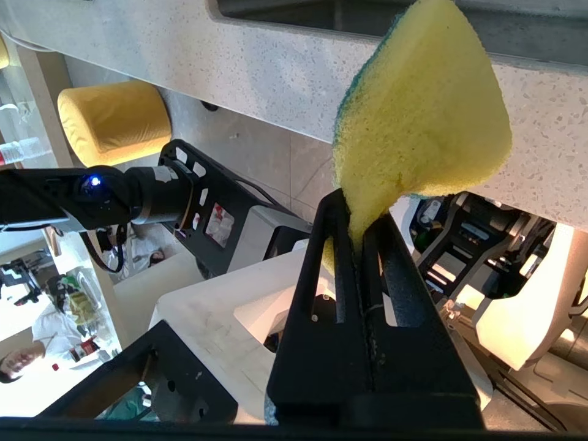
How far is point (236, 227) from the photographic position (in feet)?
1.898

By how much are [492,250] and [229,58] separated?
0.805 metres

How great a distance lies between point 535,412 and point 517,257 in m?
0.773

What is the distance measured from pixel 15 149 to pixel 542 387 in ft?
5.856

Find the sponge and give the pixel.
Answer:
(417, 123)

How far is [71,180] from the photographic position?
19.77 inches

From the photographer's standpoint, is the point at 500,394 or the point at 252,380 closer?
the point at 252,380

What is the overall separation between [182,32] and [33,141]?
3.152 feet

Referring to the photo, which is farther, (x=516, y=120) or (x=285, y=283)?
(x=285, y=283)

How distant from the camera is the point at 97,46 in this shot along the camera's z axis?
674mm

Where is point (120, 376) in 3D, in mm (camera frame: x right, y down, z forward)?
(-125, 112, 290)

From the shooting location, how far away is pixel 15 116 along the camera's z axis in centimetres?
125.9

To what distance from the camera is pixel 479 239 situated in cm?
97.6

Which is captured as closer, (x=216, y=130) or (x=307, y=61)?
(x=307, y=61)

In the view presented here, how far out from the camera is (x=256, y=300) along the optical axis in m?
0.364

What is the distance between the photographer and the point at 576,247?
2.664ft

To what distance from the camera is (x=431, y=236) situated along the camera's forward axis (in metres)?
1.077

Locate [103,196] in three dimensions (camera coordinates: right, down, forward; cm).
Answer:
(-24.7, -3.1, 52.7)
